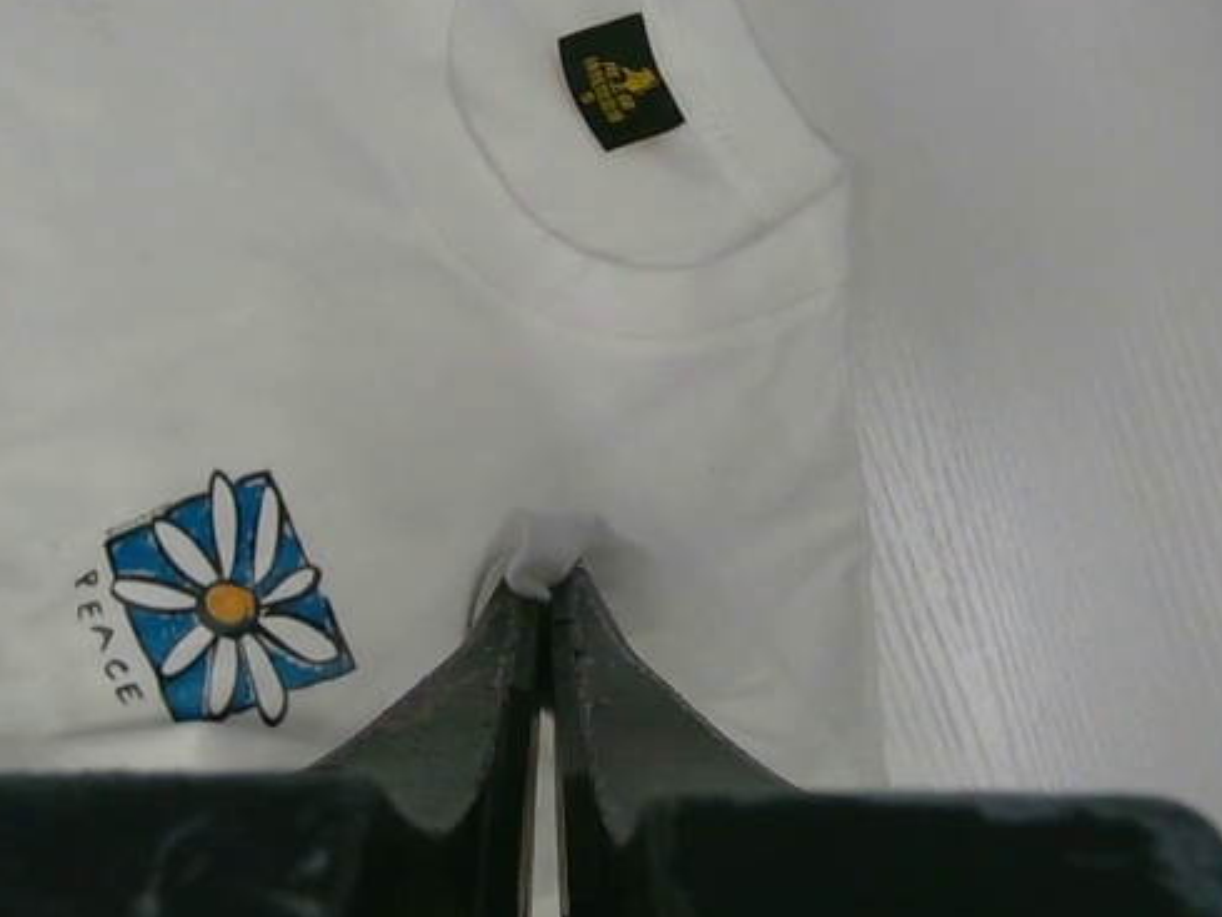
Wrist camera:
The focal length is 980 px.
The real width of the dark collar label is roughly 2.9 centimeters.
The camera's distance to the white t-shirt comes out to 33.6 centimeters.
